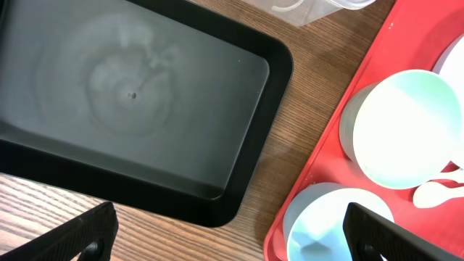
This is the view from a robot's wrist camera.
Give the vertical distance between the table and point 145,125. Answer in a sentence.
Its height is 0.0 centimetres.
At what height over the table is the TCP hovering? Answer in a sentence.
I'd estimate 16.3 centimetres.
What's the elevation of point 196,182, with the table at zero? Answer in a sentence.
Its height is 0.0 centimetres.
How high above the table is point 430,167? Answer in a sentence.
Its height is 4.3 centimetres.
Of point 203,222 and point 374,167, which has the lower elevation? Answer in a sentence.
It's point 374,167.
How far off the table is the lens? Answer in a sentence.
It's 25.1 centimetres up.
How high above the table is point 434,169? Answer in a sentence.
It's 4.6 centimetres up.
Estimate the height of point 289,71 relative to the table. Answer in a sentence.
Its height is 4.1 centimetres.
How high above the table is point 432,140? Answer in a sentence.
It's 3.0 centimetres up.
